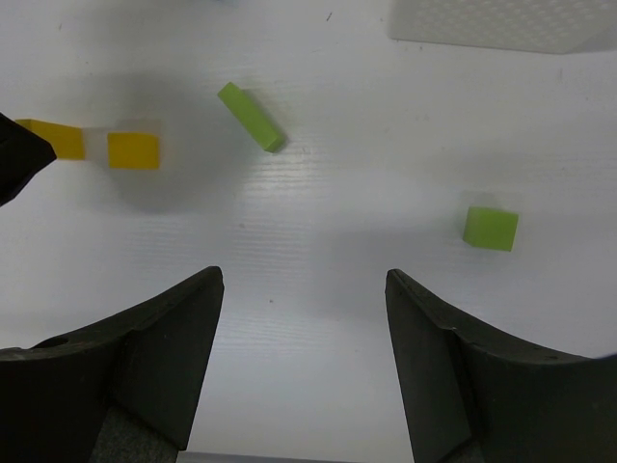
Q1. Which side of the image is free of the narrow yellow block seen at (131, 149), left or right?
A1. right

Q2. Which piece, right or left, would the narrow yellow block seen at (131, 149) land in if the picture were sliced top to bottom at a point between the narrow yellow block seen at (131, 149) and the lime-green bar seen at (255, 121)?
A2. left

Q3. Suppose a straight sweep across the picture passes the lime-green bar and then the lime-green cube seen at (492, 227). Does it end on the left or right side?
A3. right

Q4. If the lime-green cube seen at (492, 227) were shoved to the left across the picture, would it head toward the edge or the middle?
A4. the middle

